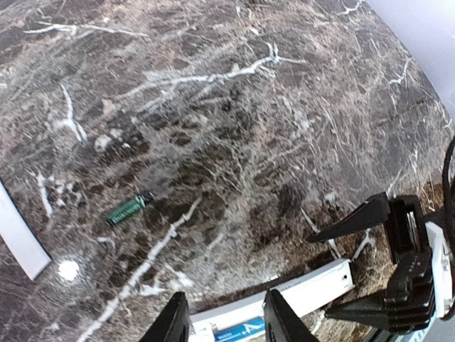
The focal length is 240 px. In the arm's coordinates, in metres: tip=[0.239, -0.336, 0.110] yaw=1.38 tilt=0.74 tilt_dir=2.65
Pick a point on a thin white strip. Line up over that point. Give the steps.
Thin white strip: pixel (19, 239)
Spot straight below the gripper: (195, 272)
Error right in the image ~ -0.155 m
Error up in the image ~ 0.016 m
Image right, in the arm's axes = (cos(yaw), sin(yaw)) = (cos(1.38), sin(1.38)) = (0.190, 0.982)
Image up, in the arm's axes = (-sin(yaw), cos(yaw)) = (-0.982, 0.190)
Move = error right * image right + error up * image up = -0.155 * (0.190, 0.982) + 0.016 * (-0.982, 0.190) = (-0.045, -0.149) m
Target = tip + move = (0.239, -0.336) + (-0.045, -0.149) = (0.194, -0.485) m
Length of the move = sqrt((-0.045)**2 + (-0.149)**2) = 0.156 m
Lined up to begin with (within 0.02 m)? 0.156 >= 0.02, so no
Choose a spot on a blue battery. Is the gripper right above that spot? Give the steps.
Blue battery: pixel (254, 325)
Spot straight below the gripper: (195, 272)
Error right in the image ~ 0.043 m
Error up in the image ~ -0.045 m
Image right, in the arm's axes = (cos(yaw), sin(yaw)) = (cos(1.38), sin(1.38)) = (0.190, 0.982)
Image up, in the arm's axes = (-sin(yaw), cos(yaw)) = (-0.982, 0.190)
Move = error right * image right + error up * image up = 0.043 * (0.190, 0.982) + (-0.045) * (-0.982, 0.190) = (0.052, 0.034) m
Target = tip + move = (0.239, -0.336) + (0.052, 0.034) = (0.291, -0.302) m
Length of the move = sqrt(0.052**2 + 0.034**2) = 0.062 m
Lined up (within 0.02 m)? 0.062 >= 0.02, so no
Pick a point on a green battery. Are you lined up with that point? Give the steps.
Green battery: pixel (138, 203)
Spot straight below the gripper: (195, 272)
Error right in the image ~ -0.046 m
Error up in the image ~ 0.054 m
Image right, in the arm's axes = (cos(yaw), sin(yaw)) = (cos(1.38), sin(1.38)) = (0.190, 0.982)
Image up, in the arm's axes = (-sin(yaw), cos(yaw)) = (-0.982, 0.190)
Move = error right * image right + error up * image up = -0.046 * (0.190, 0.982) + 0.054 * (-0.982, 0.190) = (-0.062, -0.035) m
Target = tip + move = (0.239, -0.336) + (-0.062, -0.035) = (0.177, -0.371) m
Length of the move = sqrt((-0.062)**2 + (-0.035)**2) = 0.071 m
Lined up (within 0.02 m)? 0.071 >= 0.02, so no
